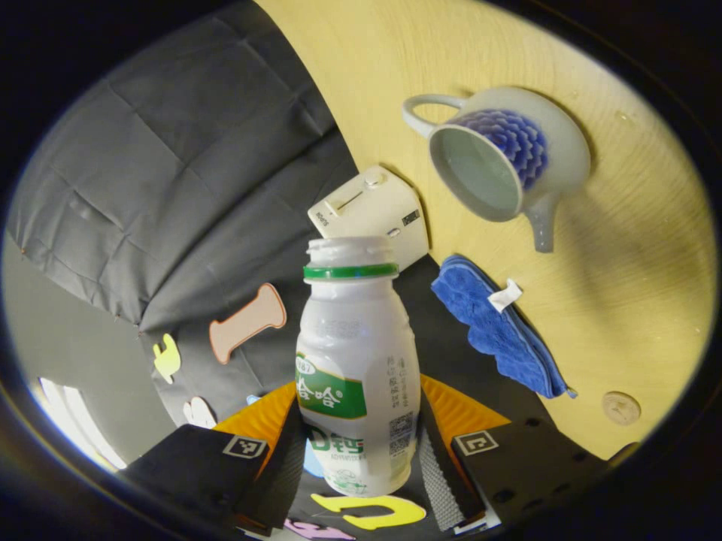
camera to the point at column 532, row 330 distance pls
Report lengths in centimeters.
33
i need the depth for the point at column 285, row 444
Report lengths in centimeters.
7
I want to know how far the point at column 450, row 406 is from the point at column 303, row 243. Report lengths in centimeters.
64
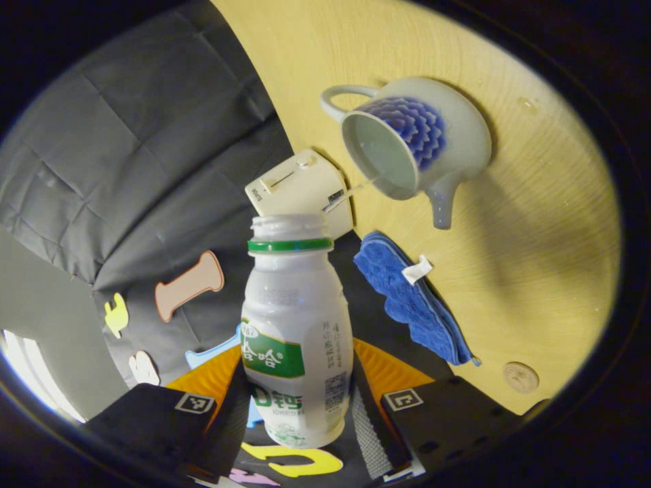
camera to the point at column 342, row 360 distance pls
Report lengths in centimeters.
9
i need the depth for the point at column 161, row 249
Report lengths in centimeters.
66
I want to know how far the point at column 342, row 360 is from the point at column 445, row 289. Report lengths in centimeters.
31
